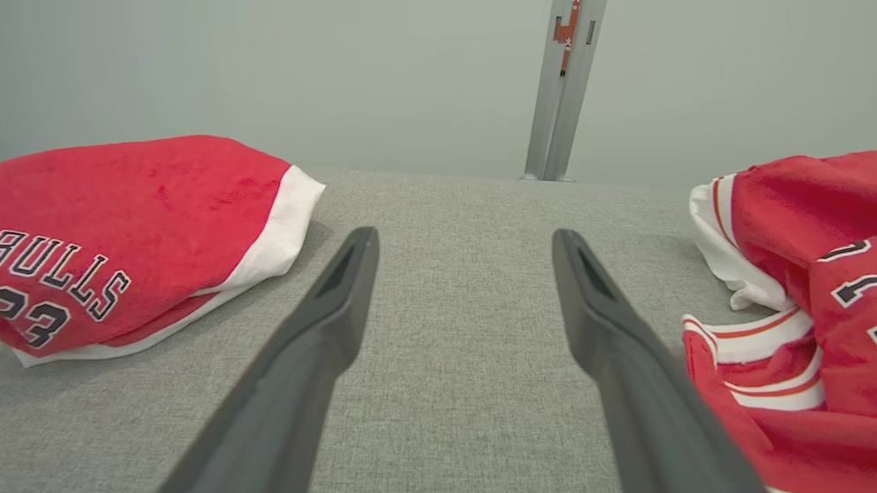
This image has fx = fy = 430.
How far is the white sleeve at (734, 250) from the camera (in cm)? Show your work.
Physical size ≈ 8.8 cm
Edge pixels: (703, 185), (759, 303)
Size in the image = √((759 − 703)² + (303 − 185)²) = 131 px
Distance = focal length × physical size / size in the image = 430 × 8.8 / 131 = 28.9 cm
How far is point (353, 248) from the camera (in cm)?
9.5
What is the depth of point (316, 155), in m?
0.736
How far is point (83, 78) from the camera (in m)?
0.660
